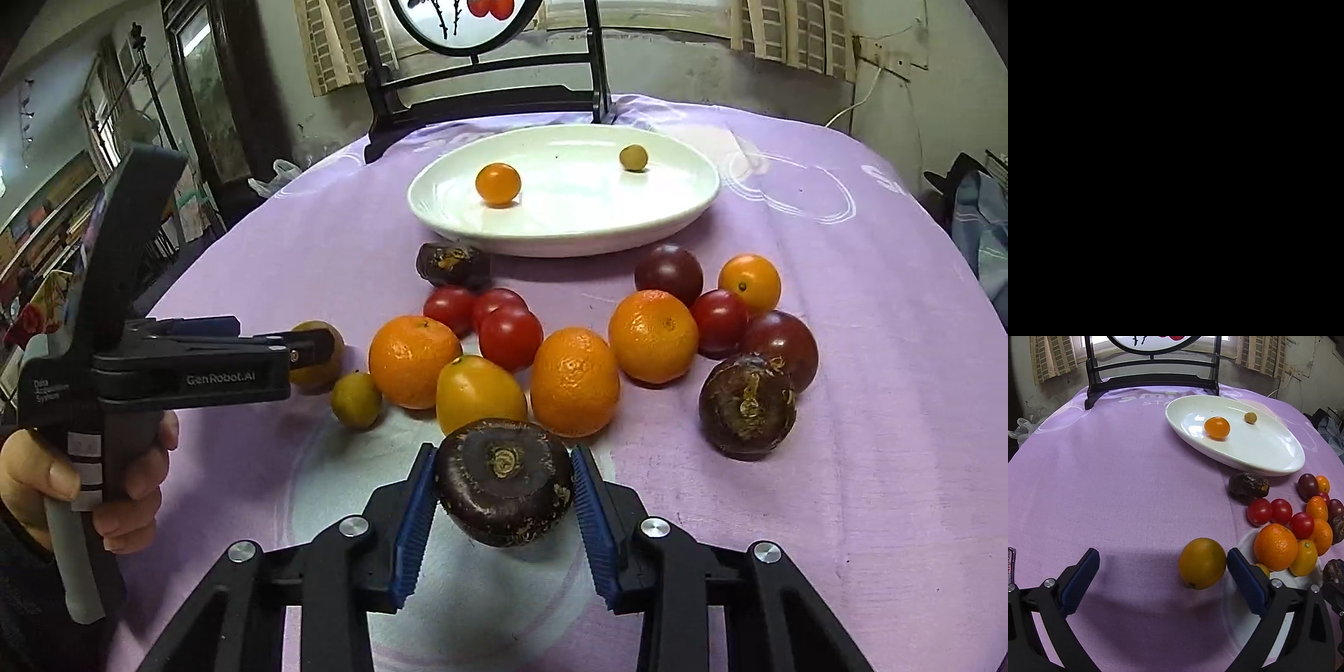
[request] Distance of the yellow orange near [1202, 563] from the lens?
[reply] The camera is 4.0 inches from the yellow orange near [1202, 563].
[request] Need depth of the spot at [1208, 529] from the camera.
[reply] Looks like 6.0 inches.
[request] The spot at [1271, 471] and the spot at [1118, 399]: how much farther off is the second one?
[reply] 6.8 inches more distance.
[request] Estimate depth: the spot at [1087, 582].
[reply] Depth: 3.2 inches.
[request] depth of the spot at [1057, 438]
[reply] It's 8.8 inches away.
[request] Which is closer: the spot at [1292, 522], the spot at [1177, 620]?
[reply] The closer one is the spot at [1177, 620].
